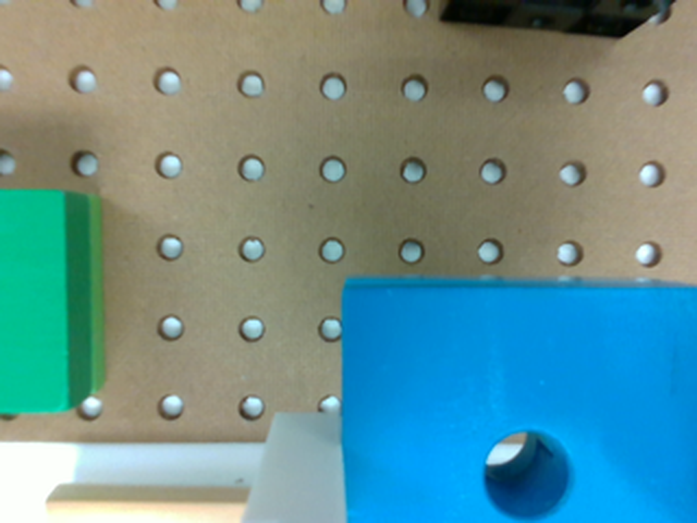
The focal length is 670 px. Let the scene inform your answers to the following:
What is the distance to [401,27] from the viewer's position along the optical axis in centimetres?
20.8

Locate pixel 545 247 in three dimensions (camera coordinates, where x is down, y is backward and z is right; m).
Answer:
(-0.004, -0.214, 0.063)

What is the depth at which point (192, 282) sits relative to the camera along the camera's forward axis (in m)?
0.211

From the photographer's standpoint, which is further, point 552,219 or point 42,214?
point 552,219

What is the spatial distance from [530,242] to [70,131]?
147mm

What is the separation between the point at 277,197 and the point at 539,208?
0.273 ft

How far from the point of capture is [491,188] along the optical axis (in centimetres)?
21.2

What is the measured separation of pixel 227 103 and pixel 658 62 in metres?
0.136

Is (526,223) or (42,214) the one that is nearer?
(42,214)

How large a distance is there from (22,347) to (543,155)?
0.532 ft

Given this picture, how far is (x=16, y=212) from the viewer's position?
0.177 m

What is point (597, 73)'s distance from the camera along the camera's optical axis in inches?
8.31

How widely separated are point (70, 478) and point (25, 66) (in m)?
0.129

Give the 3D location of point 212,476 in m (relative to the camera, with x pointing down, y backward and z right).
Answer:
(0.069, -0.215, -0.044)

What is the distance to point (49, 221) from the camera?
0.582 ft

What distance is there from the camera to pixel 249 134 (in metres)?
0.208

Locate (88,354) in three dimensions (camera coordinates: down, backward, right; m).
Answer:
(0.027, -0.196, -0.076)

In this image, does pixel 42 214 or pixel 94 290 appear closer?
pixel 42 214

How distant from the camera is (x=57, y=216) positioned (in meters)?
0.177

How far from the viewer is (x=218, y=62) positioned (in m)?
0.206

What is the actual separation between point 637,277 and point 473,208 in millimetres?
58
